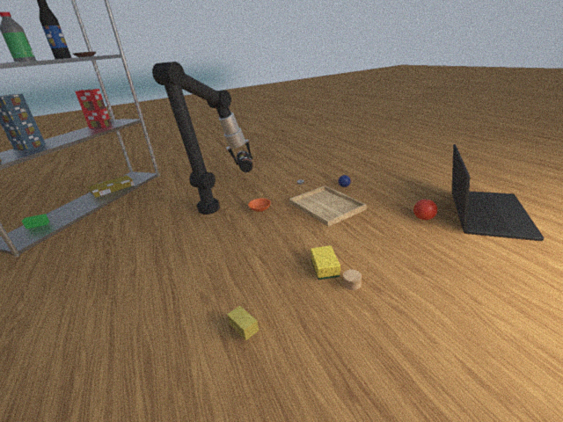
Q1. Camera distance of the cylinder seen at (352, 280) (cm)?
A1. 78

Q2. Measure how far the cylinder seen at (352, 280) and the sponge seen at (325, 262) are from each other. Measure in cm.
A2. 9

Q3. Depth reading at the sponge seen at (325, 262) (cm)?
A3. 83

Q4. camera to the jar seen at (244, 161) distance pls
Measure in cm.
A4. 136

Q5. Which is at less depth: the bowl seen at (259, 204) or point (401, 156)?
A5. bowl seen at (259, 204)

Q6. Along the viewing direction, how far away is point (561, 200) (cm)?
A6. 109

Q7. Tell me: point (320, 219) or point (365, 174), which is nearer the camera?
A7. point (320, 219)

